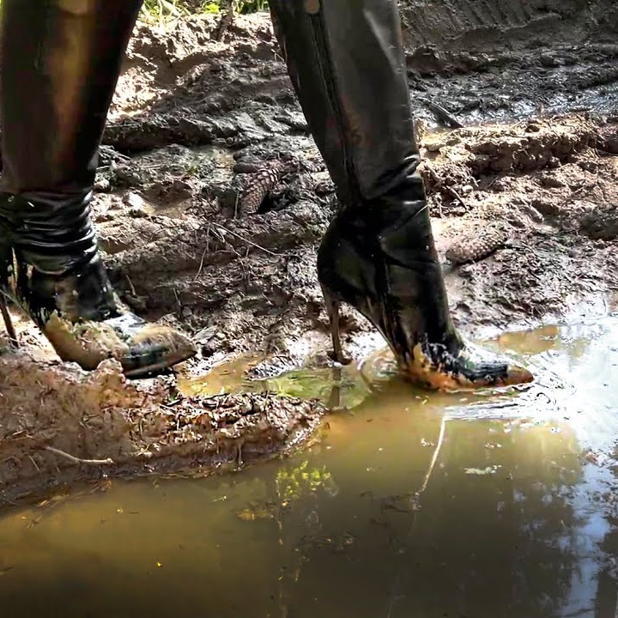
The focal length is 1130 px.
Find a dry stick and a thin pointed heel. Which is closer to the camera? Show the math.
Dry stick: at (79, 458), depth: about 103.6 cm
Thin pointed heel: at (335, 328), depth: about 119.5 cm
Comparison: 103.6 < 119.5
Closer to the camera: dry stick
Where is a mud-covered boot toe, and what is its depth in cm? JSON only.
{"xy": [462, 371], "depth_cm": 114.9}
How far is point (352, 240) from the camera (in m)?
1.117
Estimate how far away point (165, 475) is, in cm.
104.1
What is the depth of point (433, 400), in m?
1.149
